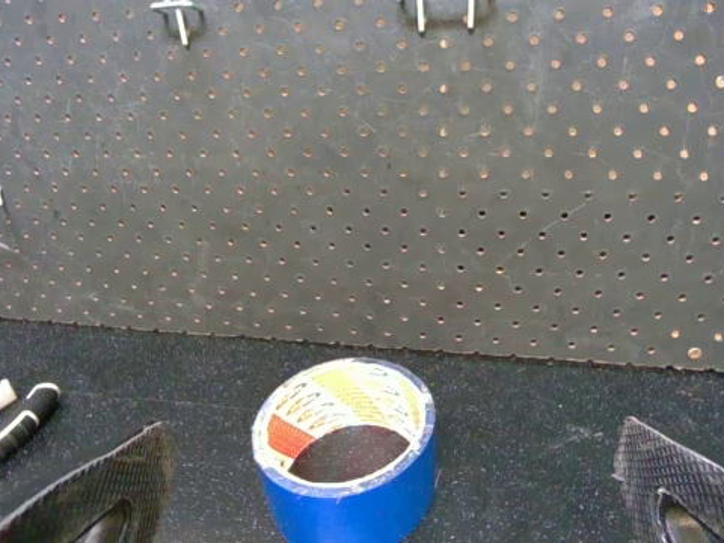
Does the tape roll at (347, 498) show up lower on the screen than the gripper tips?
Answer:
Yes.
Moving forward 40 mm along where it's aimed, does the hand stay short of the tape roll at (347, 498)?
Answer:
Yes.
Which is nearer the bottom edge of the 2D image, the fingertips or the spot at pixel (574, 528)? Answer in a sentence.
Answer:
The spot at pixel (574, 528) is nearer the bottom of the 2D image than the fingertips.
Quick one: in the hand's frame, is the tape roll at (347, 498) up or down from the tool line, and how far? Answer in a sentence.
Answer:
Move the gripper 109 mm down.
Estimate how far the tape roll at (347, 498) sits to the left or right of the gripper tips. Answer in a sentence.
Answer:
It's 21 mm left.
